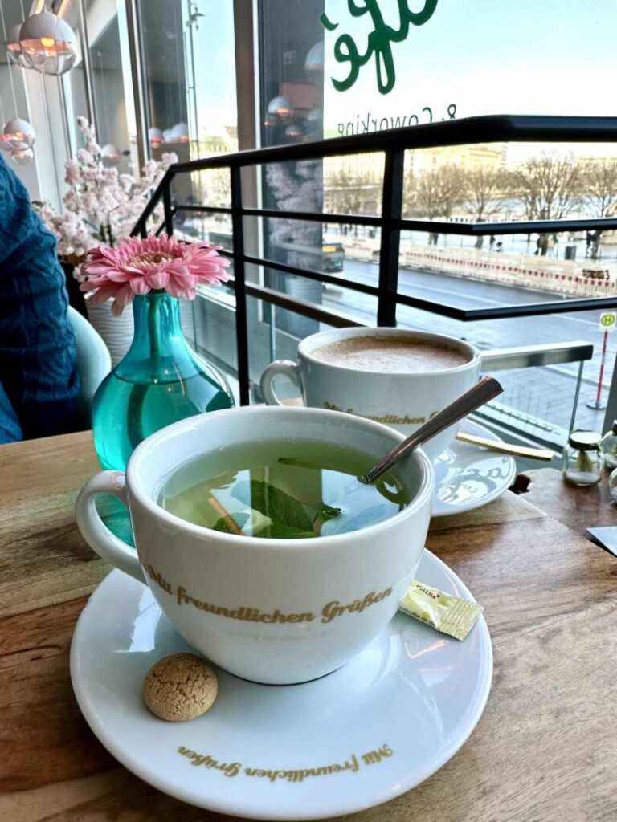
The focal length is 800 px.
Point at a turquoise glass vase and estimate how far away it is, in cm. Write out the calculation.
Location: (153, 383)
Endpoints: (107, 469), (177, 303)
Size in the image = √((177 − 107)² + (469 − 303)²) = 180 px
True size ≈ 10.0 cm
Distance = focal length × true size ÷ size in the image = 800 × 10.0 ÷ 180 = 44.4 cm
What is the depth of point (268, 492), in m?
0.336
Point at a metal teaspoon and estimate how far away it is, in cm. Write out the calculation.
Location: (437, 424)
Endpoints: (360, 480), (496, 381)
Size in the image = √((496 − 360)² + (480 − 381)²) = 168 px
True size ≈ 7.2 cm
Distance = focal length × true size ÷ size in the image = 800 × 7.2 ÷ 168 = 34.3 cm
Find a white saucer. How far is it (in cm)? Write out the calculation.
Location: (284, 722)
Endpoints: (77, 698), (479, 718)
Size in the image = √((479 − 77)² + (718 − 698)²) = 402 px
True size ≈ 14.4 cm
Distance = focal length × true size ÷ size in the image = 800 × 14.4 ÷ 402 = 28.7 cm
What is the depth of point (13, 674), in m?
0.323
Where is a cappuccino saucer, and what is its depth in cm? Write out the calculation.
Location: (471, 474)
Endpoints: (435, 515), (500, 439)
Size in the image = √((500 − 435)² + (515 − 439)²) = 100 px
True size ≈ 5.8 cm
Distance = focal length × true size ÷ size in the image = 800 × 5.8 ÷ 100 = 46.4 cm
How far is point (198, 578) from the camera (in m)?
0.270
